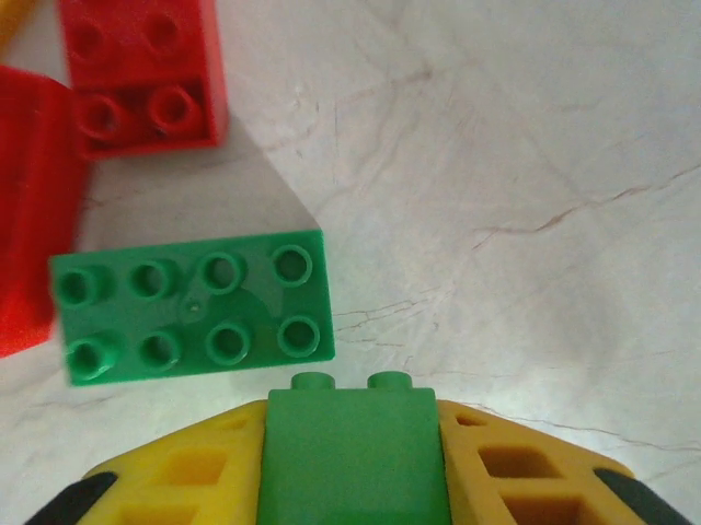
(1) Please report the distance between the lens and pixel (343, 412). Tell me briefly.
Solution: Maybe 79 millimetres.
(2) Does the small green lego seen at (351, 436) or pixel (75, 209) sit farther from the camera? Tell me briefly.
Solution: Pixel (75, 209) is further.
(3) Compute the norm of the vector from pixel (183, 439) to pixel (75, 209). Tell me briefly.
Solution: That's roughly 72 millimetres.
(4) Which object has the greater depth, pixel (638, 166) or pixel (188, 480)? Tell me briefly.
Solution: The farther one is pixel (638, 166).
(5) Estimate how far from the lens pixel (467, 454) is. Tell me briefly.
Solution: Depth: 68 millimetres.
